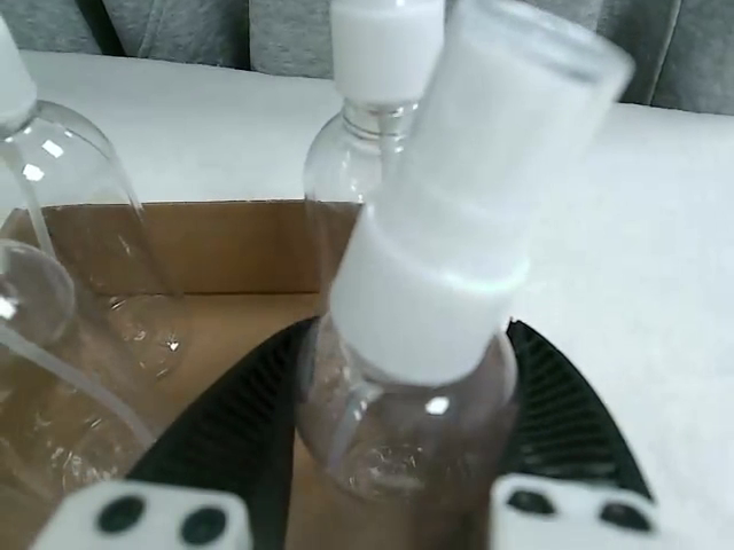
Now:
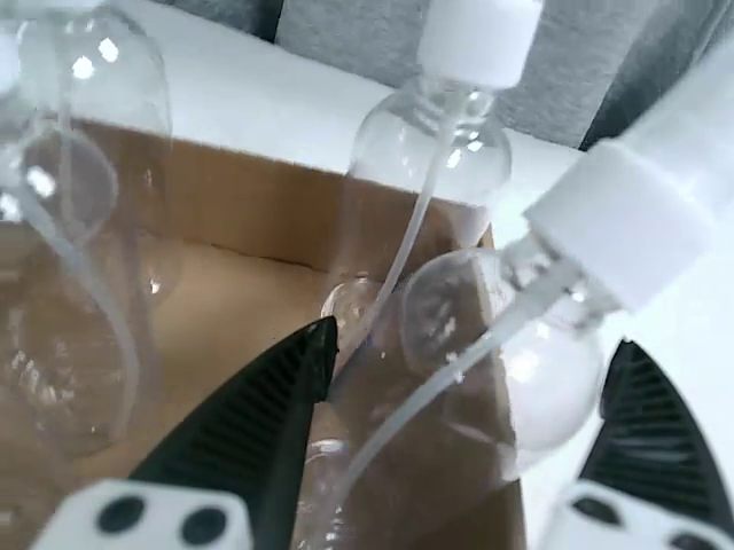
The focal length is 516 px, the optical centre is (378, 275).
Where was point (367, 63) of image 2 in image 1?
hidden
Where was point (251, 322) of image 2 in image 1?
hidden
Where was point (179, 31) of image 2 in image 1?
[159, 81]
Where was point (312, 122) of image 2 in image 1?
[298, 141]
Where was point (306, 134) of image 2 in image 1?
[294, 155]
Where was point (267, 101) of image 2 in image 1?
[251, 130]
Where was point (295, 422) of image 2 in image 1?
on the gripper
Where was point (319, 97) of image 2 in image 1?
[302, 114]
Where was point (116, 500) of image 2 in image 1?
on the gripper
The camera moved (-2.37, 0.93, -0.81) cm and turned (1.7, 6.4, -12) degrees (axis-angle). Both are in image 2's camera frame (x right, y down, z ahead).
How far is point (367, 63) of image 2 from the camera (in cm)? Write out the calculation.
Same point in image 1: hidden, so can't triangulate
Depth ~ 31.4 cm
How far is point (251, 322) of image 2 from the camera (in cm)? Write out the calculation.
Same point in image 1: hidden, so can't triangulate
Depth ~ 19.3 cm
